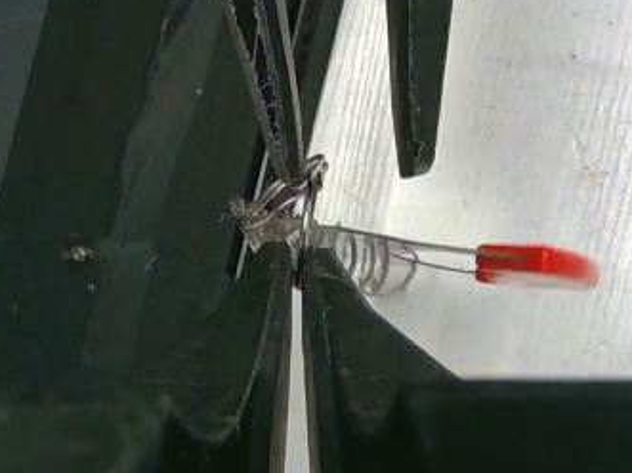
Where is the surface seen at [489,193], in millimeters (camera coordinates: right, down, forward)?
(75, -19, 327)

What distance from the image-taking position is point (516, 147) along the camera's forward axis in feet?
1.067

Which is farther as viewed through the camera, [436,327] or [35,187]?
[35,187]

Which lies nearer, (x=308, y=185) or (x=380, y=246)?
(x=308, y=185)

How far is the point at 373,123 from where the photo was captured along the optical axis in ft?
1.122

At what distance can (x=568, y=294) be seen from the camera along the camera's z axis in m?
0.317

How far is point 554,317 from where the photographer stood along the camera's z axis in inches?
12.53

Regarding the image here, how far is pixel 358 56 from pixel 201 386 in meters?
0.284

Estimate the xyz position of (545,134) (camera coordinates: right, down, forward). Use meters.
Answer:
(0.099, -0.044, 0.322)

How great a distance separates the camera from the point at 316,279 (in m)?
0.123

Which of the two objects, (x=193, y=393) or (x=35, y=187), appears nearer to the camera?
(x=193, y=393)

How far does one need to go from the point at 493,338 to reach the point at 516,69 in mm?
117

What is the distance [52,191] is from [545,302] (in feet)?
0.799

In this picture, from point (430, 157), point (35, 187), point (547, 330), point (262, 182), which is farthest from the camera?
point (35, 187)

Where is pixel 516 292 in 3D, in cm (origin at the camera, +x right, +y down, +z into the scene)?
(8.5, 2.3, 32.3)

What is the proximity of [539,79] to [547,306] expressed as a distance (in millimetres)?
98

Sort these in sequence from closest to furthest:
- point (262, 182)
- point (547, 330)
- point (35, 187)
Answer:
point (547, 330) → point (262, 182) → point (35, 187)

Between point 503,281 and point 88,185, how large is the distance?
20.6cm

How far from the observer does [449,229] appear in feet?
1.085

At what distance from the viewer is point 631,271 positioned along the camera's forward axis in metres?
0.312

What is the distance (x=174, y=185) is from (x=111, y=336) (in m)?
0.079

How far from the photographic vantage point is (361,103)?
0.344 m

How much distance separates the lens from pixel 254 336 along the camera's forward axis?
0.319 ft
